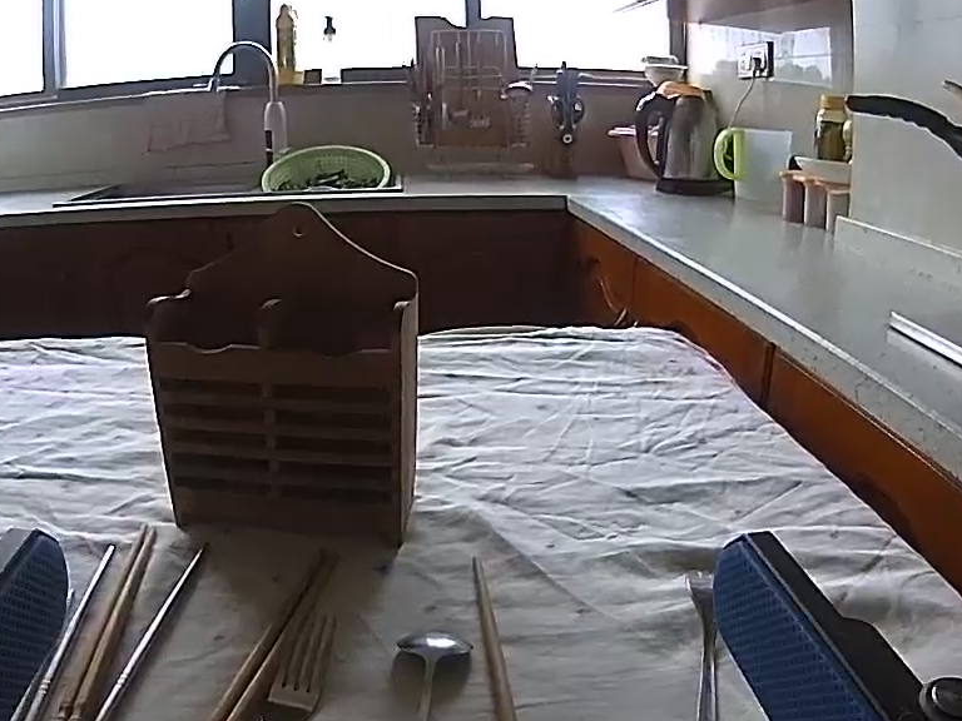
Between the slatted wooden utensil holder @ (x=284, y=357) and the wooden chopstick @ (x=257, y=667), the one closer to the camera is the wooden chopstick.
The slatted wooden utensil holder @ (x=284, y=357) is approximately 14.9 cm in width.
